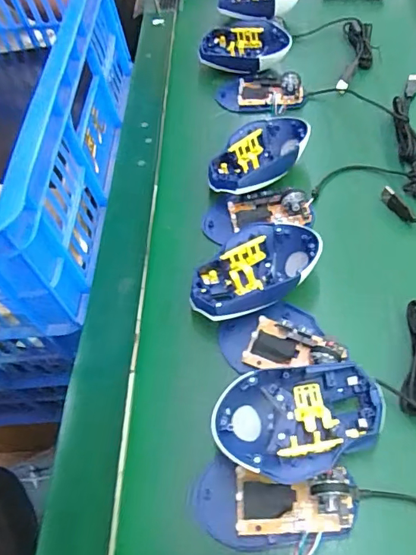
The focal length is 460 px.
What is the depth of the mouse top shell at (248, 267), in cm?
42.1
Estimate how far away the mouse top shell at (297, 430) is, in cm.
33.8
